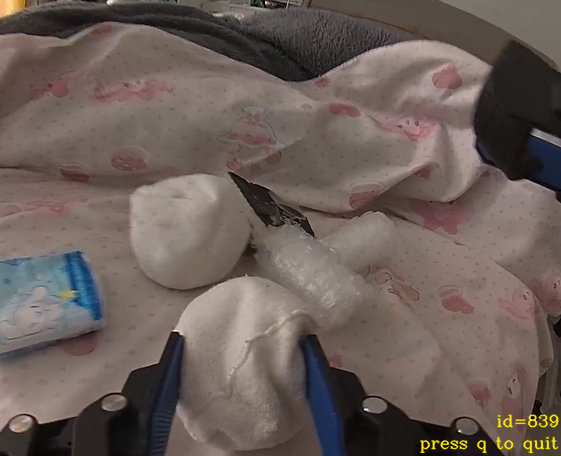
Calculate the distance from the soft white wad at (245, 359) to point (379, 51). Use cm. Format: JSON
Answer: {"value_cm": 31.7}
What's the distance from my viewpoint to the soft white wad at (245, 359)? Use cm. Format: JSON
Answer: {"value_cm": 10.2}
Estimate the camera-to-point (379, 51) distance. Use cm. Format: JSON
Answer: {"value_cm": 29.1}
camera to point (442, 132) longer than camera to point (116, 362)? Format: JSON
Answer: {"value": true}
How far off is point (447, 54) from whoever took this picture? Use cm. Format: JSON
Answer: {"value_cm": 25.7}
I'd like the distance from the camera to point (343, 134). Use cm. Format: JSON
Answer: {"value_cm": 29.6}
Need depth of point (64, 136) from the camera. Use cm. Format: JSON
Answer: {"value_cm": 22.3}
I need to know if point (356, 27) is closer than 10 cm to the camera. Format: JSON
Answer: {"value": false}
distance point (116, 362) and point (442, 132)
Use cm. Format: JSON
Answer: {"value_cm": 33.9}
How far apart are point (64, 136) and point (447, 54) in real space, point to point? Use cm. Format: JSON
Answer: {"value_cm": 35.9}
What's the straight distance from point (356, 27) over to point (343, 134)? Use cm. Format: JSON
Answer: {"value_cm": 14.2}
